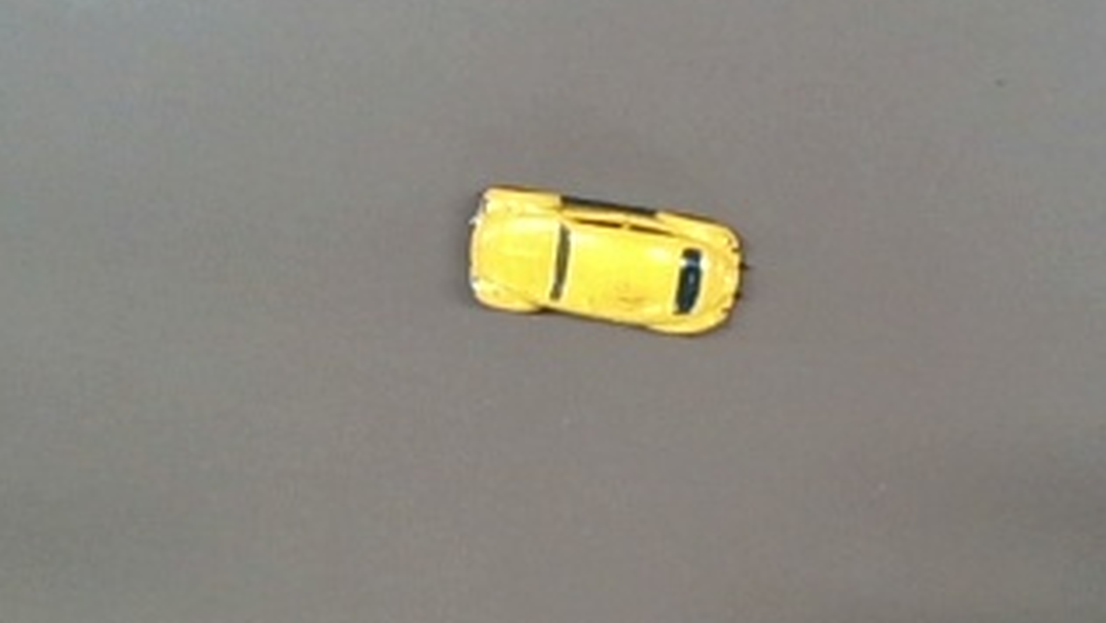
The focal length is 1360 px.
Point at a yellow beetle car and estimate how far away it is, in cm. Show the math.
Position in the image: (642, 267)
Endpoints: (470, 243), (737, 280)
Apparent span = sqrt((737 - 470)**2 + (280 - 243)**2) = 270 px
Real span ~ 10.5 cm
Distance from the camera = focal length * real span / apparent span = 1360 * 10.5 / 270 = 52.9 cm
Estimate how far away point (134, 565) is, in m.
0.579
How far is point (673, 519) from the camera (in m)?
0.568
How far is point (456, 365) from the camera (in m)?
0.559
